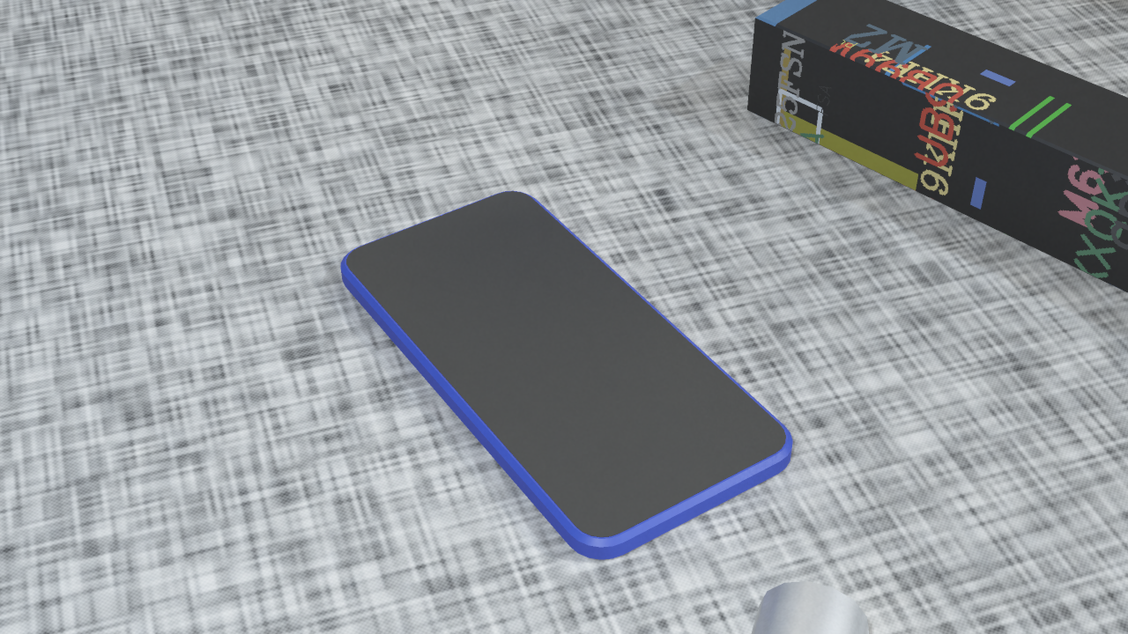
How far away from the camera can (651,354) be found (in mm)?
443

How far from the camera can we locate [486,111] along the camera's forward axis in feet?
1.837

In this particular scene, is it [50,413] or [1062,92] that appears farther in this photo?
[1062,92]

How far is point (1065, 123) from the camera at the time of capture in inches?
18.81

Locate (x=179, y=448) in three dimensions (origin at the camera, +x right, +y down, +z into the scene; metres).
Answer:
(-0.110, 0.038, 0.426)

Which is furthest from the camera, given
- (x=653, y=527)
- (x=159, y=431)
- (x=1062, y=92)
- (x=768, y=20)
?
(x=768, y=20)

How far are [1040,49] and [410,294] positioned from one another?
11.28 inches

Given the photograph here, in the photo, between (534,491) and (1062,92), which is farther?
(1062,92)

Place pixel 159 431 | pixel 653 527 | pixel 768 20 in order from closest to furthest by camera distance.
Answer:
pixel 653 527 → pixel 159 431 → pixel 768 20

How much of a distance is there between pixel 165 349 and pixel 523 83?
0.614 ft

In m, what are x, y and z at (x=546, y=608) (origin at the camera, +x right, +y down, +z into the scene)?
(-0.004, 0.075, 0.382)

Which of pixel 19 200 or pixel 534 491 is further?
pixel 19 200

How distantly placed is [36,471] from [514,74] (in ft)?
0.813

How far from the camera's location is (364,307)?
1.542ft

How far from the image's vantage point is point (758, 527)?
15.83 inches

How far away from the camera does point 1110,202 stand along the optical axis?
463mm

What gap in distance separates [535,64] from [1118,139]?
223 millimetres

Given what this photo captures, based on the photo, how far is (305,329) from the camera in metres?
0.465

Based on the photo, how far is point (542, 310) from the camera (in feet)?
1.506

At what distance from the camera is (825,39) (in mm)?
519

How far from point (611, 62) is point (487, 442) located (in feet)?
0.718

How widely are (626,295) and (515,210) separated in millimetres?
57

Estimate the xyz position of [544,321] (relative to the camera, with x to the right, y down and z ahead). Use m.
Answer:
(-0.006, 0.001, 0.455)
